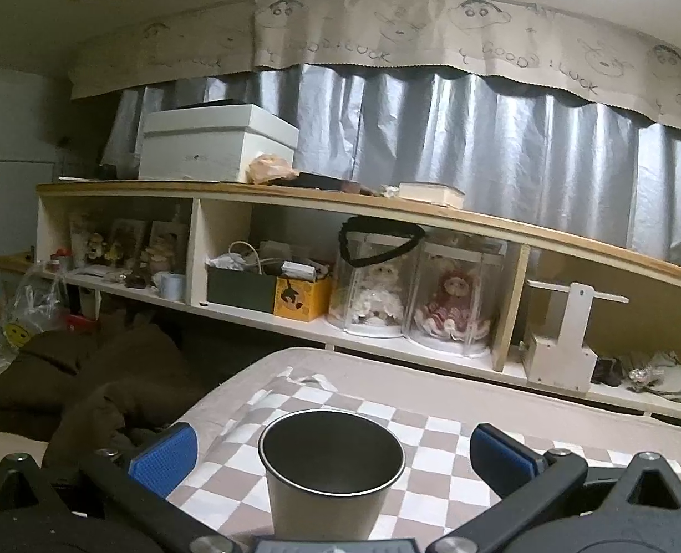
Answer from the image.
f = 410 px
Depth check: which is nearer the camera, the spot at pixel (124, 240) or the spot at pixel (599, 179)? spot at pixel (599, 179)
Is the spot at pixel (342, 321) further back in the scene than the spot at pixel (140, 73)? Yes or no? no
Does the spot at pixel (337, 30) sit beyond the 50cm mark from the camera? Yes or no? yes
